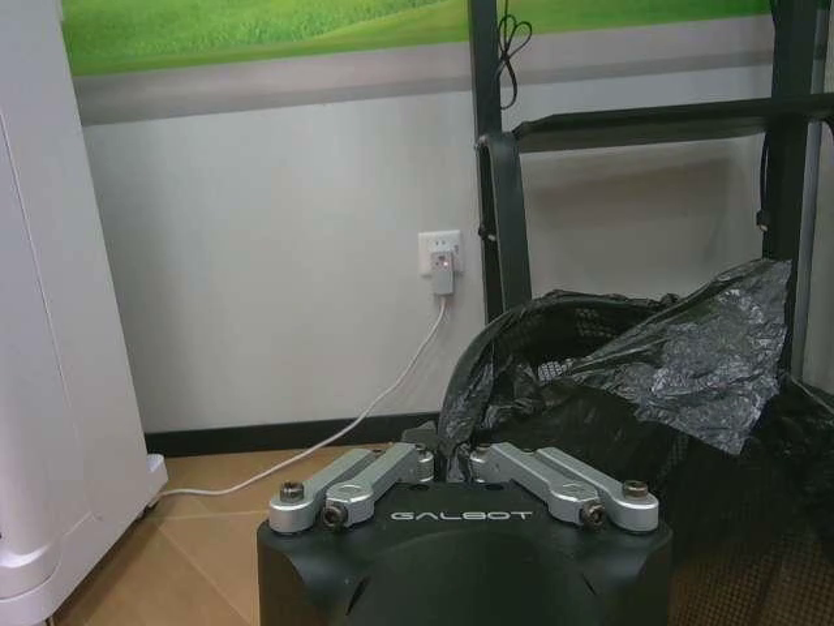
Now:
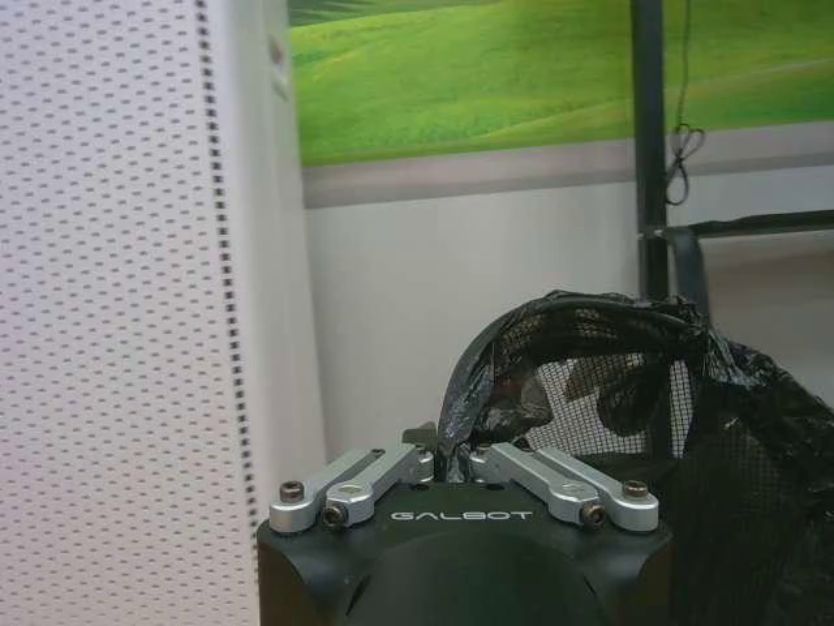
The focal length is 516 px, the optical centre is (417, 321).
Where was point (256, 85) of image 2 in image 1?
out of view
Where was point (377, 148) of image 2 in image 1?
[200, 50]
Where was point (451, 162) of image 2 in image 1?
[284, 67]
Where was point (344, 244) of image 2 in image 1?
[173, 161]
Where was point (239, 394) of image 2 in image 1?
out of view
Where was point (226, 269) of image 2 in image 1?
out of view
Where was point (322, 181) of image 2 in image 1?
[142, 89]
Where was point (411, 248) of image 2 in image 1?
[246, 165]
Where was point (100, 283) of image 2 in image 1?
out of view
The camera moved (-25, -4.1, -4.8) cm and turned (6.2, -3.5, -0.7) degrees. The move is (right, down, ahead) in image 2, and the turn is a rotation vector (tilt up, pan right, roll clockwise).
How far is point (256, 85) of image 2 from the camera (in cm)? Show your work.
Match in image 1: out of view, so can't triangulate
Estimated depth ≈ 61.5 cm
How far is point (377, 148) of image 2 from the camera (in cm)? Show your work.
Match in image 1: (200, 50)
Lens distortion: small
Corrected for the turn = (200, 50) rotated by (-6.2, 3.5, 0.7) degrees = (248, 121)
Disparity in x = 248 − 377 = -129 px
Pixels from centre = 248 − 417 = -169 px
Depth = (focal length × move right − pixels from centre × move ahead) / disparity = (516 × (-25) − (-169) × (-4.8)) / (-129) = (-12900 − 811.2) / (-129) = -13711.2 / (-129) = 106.3 cm
